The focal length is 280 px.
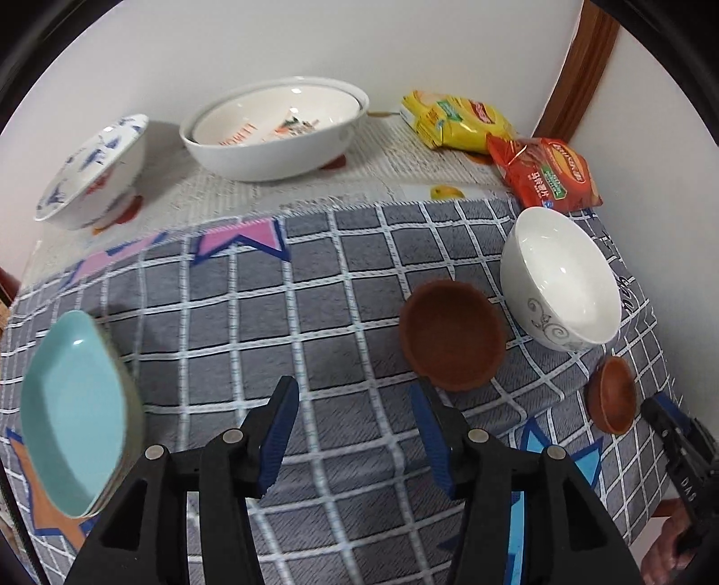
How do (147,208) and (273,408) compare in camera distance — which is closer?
(273,408)

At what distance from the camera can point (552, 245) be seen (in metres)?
0.195

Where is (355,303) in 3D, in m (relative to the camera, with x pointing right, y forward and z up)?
(0.001, 0.192, 0.006)

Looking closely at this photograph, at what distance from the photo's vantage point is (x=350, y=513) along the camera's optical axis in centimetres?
13.2

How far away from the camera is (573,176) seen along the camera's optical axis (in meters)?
0.233

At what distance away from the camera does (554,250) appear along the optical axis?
196mm

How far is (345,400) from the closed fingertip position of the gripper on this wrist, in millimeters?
40

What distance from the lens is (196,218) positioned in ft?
0.727

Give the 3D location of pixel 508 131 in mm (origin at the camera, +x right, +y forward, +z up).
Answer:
(219, 286, 259)

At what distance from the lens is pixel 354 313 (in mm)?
190

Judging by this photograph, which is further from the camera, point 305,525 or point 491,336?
point 491,336

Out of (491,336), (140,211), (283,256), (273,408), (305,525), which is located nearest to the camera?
(273,408)

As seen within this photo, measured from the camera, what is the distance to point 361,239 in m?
0.214

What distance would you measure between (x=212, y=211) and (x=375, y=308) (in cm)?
18.0

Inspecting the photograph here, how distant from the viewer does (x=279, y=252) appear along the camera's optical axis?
0.204 m

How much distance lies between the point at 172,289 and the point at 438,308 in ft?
0.649

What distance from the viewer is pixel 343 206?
22.4 cm

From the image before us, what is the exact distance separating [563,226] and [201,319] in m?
0.307

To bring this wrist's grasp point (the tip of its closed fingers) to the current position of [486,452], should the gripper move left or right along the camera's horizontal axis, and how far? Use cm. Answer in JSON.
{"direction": "right", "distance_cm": 3.8}

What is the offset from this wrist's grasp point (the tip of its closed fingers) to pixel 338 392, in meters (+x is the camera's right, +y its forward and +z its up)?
(-0.010, 0.037, -0.015)

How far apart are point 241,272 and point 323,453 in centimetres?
14.0

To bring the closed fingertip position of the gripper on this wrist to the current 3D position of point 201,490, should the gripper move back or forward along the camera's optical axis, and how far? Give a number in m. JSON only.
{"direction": "back", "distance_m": 0.080}

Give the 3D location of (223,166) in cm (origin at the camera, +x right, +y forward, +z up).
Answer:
(-11.3, 19.5, 12.6)

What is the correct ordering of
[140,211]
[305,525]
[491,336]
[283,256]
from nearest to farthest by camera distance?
[305,525], [491,336], [283,256], [140,211]

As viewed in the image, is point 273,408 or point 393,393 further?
point 393,393

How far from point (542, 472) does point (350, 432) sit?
0.115 meters

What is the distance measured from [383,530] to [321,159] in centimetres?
28.6
